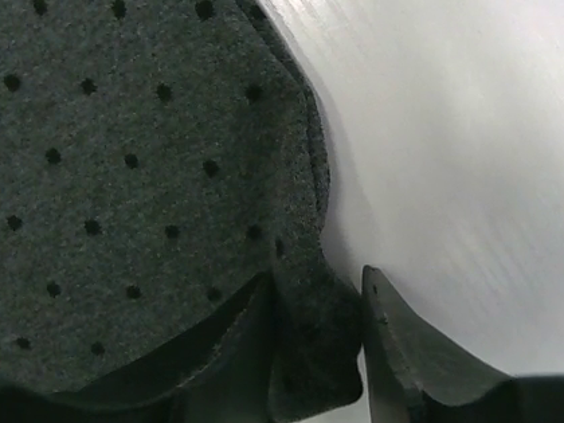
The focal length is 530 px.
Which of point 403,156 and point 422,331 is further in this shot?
point 403,156

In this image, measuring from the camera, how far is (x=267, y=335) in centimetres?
12.5

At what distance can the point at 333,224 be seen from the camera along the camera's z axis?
148mm

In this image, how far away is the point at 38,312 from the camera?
15.8 centimetres

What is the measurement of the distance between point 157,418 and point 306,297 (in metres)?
0.088

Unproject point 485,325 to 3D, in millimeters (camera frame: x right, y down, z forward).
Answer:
(59, 33, 150)

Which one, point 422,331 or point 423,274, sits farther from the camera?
point 423,274

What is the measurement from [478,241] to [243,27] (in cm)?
8.4

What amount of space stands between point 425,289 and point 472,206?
0.027 m

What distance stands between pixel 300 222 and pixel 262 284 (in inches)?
0.74

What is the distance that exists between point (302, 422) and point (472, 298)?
0.214ft

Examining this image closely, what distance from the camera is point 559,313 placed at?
0.146 m

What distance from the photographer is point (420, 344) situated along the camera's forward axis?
8.9 centimetres

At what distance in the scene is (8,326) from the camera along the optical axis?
16.0 centimetres

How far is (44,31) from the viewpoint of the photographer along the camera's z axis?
0.453 ft

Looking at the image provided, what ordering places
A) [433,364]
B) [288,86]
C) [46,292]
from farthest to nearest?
[46,292] > [288,86] > [433,364]

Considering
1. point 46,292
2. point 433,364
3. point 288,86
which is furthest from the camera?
point 46,292

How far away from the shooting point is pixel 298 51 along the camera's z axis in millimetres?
138

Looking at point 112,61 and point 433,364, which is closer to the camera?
point 433,364

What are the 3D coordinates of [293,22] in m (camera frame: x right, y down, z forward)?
(0.003, -0.048, 0.136)

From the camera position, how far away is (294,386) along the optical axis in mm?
149

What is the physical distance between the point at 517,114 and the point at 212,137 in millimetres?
80

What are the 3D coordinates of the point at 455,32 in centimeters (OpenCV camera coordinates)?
(4.4, -4.6, 13.1)
